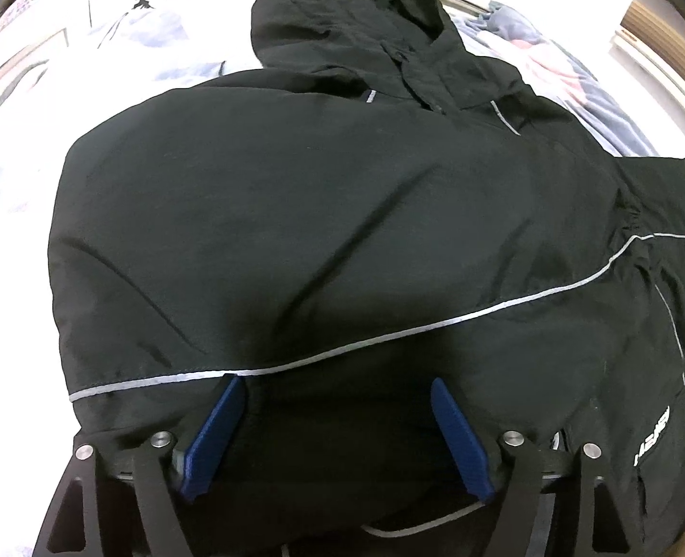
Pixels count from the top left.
[request] Roughly how far is the black hooded jacket at column 327, row 221 from the point at column 150, row 264 in the actual scene? Answer in a sentence.
[reply] From the black hooded jacket at column 327, row 221 to the point at column 150, row 264 it is 7.2 cm.
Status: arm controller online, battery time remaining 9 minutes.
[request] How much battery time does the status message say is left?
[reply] 9 minutes
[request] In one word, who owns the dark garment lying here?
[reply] Unknown
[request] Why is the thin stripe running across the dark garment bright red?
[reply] The stripe isn't red; it's a light grey or whitish colour.
[request] If you stretched a string from the point at column 250, row 183 straight to the point at column 415, row 342, how long would it be? Answer in a sentence.
[reply] The point at column 415, row 342 lies at a distance from the point at column 250, row 183 of about 9.1 cm.
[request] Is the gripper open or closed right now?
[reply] It's open
[request] What's the distance from my viewpoint to the black hooded jacket at column 327, row 221? Answer in a sentence.
[reply] Relative to the camera, the black hooded jacket at column 327, row 221 sits at a depth of 11.4 cm.
